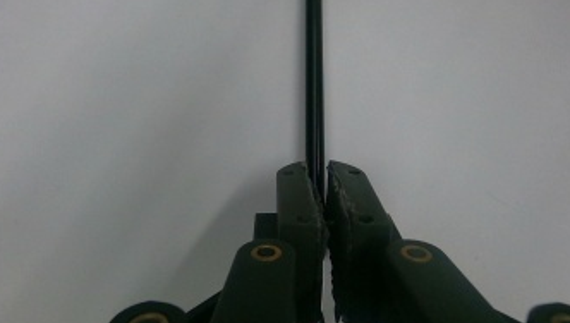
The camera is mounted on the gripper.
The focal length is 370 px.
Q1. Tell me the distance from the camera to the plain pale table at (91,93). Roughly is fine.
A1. 12 cm.

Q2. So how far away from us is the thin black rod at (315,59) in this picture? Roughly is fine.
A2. It's about 13 cm away.

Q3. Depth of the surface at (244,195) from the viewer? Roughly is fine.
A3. Roughly 12 cm.

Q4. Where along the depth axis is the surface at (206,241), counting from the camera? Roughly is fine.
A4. Roughly 11 cm from the viewpoint.

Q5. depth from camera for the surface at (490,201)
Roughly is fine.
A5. Roughly 12 cm.

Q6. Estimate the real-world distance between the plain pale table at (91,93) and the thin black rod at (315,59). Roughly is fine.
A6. Around 8 cm, point to point.

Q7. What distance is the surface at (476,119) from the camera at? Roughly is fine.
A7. It's 12 cm away.

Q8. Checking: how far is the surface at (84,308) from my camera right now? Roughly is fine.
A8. The camera is 11 cm from the surface at (84,308).

